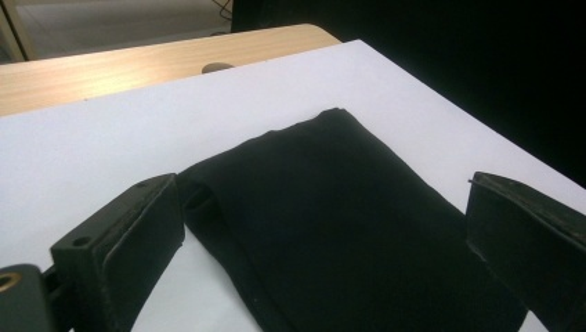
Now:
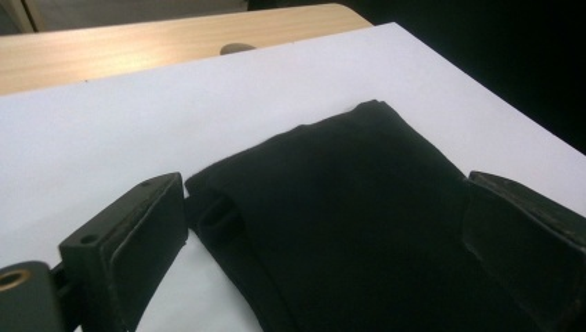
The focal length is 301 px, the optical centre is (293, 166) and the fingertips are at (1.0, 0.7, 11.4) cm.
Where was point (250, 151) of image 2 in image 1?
[227, 153]
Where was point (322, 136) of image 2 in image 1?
[289, 139]
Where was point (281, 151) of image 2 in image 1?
[252, 151]
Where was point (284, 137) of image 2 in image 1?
[255, 141]
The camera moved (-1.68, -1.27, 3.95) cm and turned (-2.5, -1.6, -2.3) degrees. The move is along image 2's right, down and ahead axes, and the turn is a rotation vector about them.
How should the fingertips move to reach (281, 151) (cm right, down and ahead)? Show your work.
In image 1: (252, 151)
Lens distortion: small
Without the rotation = (252, 151) rotated by (2.5, 1.6, 2.3) degrees = (261, 136)
Shift in x = 261 − 281 = -20 px
Pixels from centre = 261 − 293 = -32 px
Depth = (focal length × move right − pixels from centre × move ahead) / shift = (301 × (-1.68) − (-32) × 3.95) / (-20) = (-505.68 − (-126.4)) / (-20) = -379.28 / (-20) = 19.0 cm
Right of the camera = (x − centre x) × depth / focal length = (281 − 293) × 19.0 / 301 = -0.8 cm
Down from the camera = (y − centre y) × depth / focal length = (151 − 166) × 19.0 / 301 = -0.9 cm
Offset = (right, down, depth) − fingertips = (-0.8, -0.9, 19.0) − (1.0, 0.7, 11.4) = (-1.8, -1.6, 7.6) cm
If I closed now, would that point be between the fingertips? no
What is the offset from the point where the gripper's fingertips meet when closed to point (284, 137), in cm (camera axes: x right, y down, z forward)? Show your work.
In image 1: (255, 141)
Lens distortion: small
Without the rotation = (255, 141) rotated by (2.5, 1.6, 2.3) degrees = (265, 126)
Shift in x = 265 − 284 = -19 px
Pixels from centre = 265 − 293 = -28 px
Depth = (focal length × move right − pixels from centre × move ahead) / shift = (301 × (-1.68) − (-28) × 3.95) / (-19) = (-505.68 − (-110.6)) / (-19) = -395.08 / (-19) = 20.8 cm
Right of the camera = (x − centre x) × depth / focal length = (284 − 293) × 20.8 / 301 = -0.6 cm
Down from the camera = (y − centre y) × depth / focal length = (137 − 166) × 20.8 / 301 = -2.0 cm
Offset = (right, down, depth) − fingertips = (-0.6, -2.0, 20.8) − (1.0, 0.7, 11.4) = (-1.6, -2.7, 9.4) cm
If I closed now, would that point be between the fingertips? no
